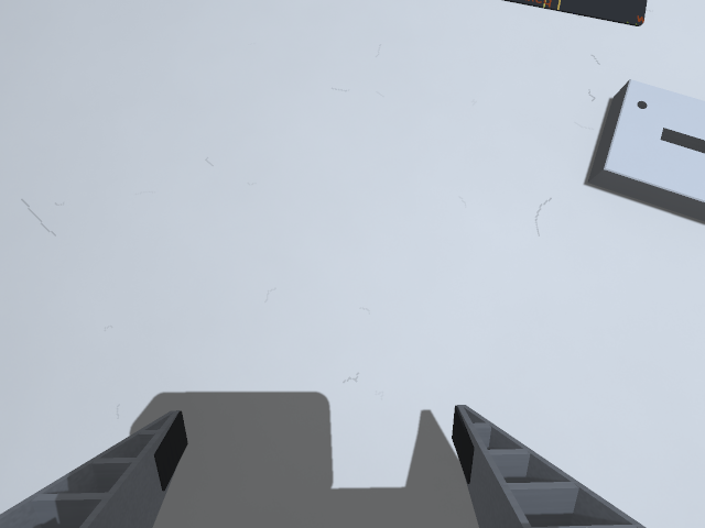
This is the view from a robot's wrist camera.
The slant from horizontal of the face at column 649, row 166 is 0 deg.
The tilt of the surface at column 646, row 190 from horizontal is 90 deg.
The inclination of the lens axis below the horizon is 75 deg.
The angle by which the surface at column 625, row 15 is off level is 0 deg.
